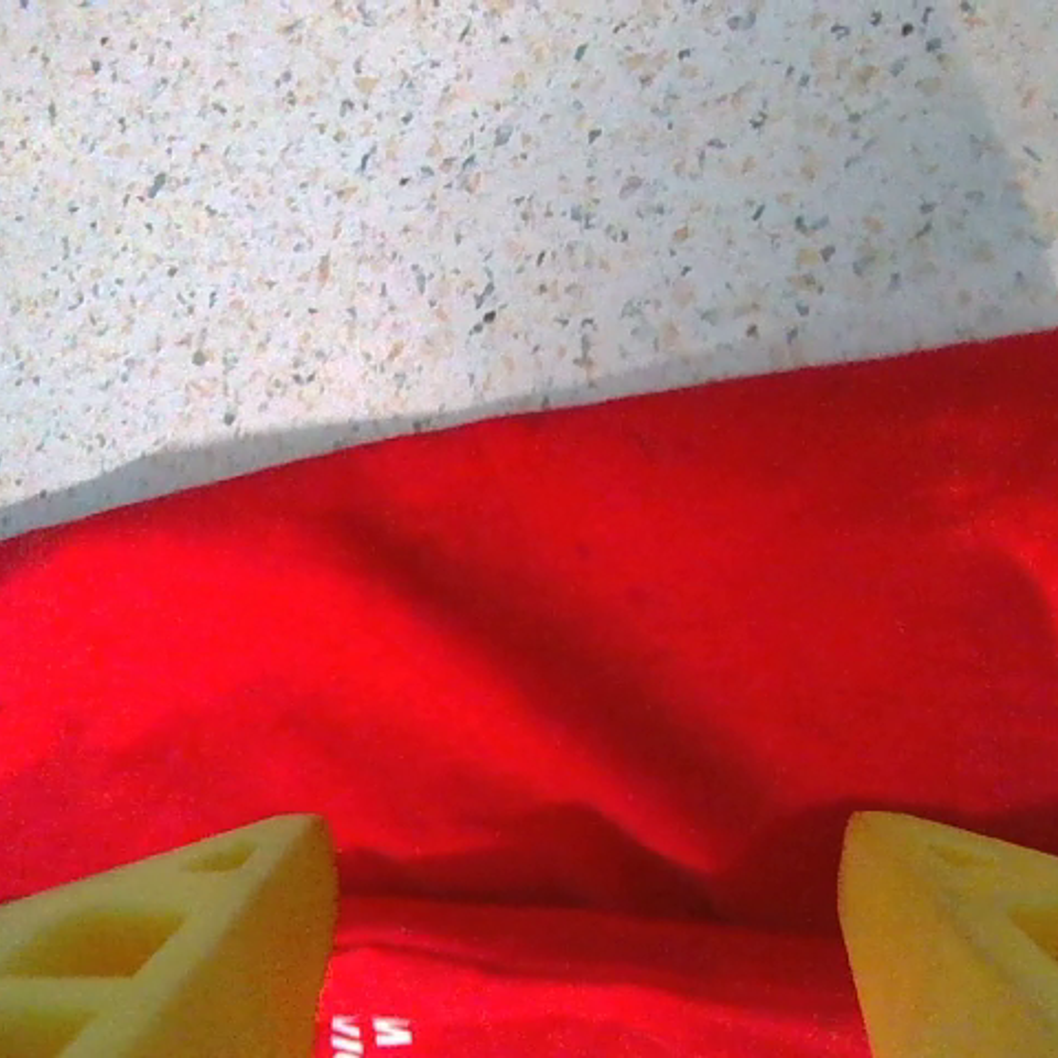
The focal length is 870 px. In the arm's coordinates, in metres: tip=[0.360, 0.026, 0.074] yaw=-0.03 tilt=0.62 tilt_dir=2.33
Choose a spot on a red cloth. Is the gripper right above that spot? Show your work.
Red cloth: pixel (587, 666)
Going straight down, the gripper lands at: (741, 733)
Gap right in the image ≈ -0.028 m
Gap up in the image ≈ 0.009 m
Image right, in the arm's axes = (cos(yaw), sin(yaw)) = (cos(-0.03), sin(-0.03)) = (1.000, -0.030)
Image up, in the arm's axes = (-sin(yaw), cos(yaw)) = (0.030, 1.000)
Move = gap right · image right + gap up · image up = -0.028 · (1.000, -0.030) + 0.009 · (0.030, 1.000) = (-0.028, 0.010) m
Target = tip + move = (0.360, 0.026) + (-0.028, 0.010) = (0.332, 0.036) m
Length of the move = √((-0.028)² + 0.010²) = 0.030 m
Lined up (within 0.02 m)? 0.030 ≥ 0.02, so no
